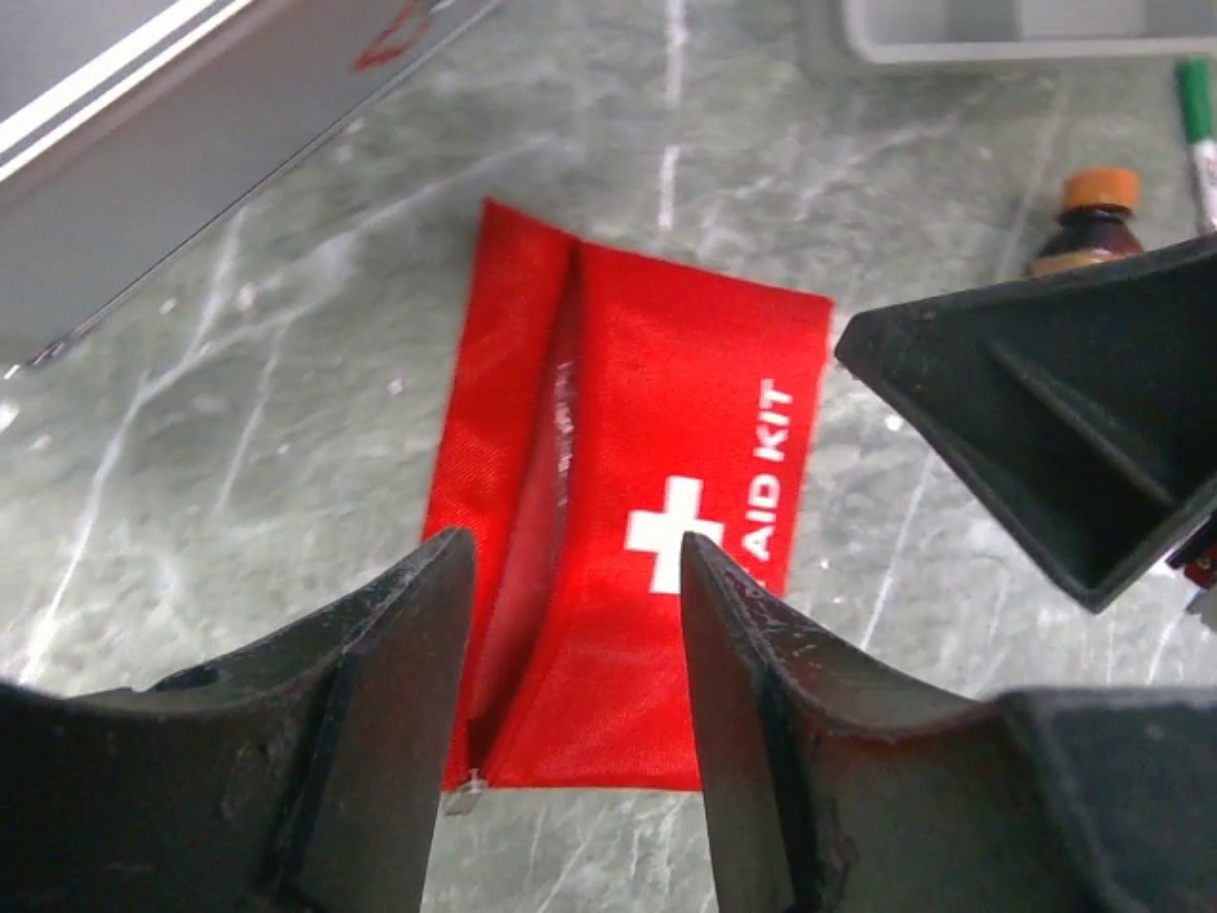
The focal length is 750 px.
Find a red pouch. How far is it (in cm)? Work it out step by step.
Location: (632, 407)
Edges: (561, 786), (659, 261)
Span in pixels = √((659 − 561)² + (786 − 261)²) = 534 px
Real span ≈ 17.6 cm
Depth = focal length × real span ÷ span in pixels = 750 × 17.6 ÷ 534 = 24.7 cm
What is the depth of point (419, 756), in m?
0.108
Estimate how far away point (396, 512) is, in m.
0.236
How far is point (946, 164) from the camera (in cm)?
32.3
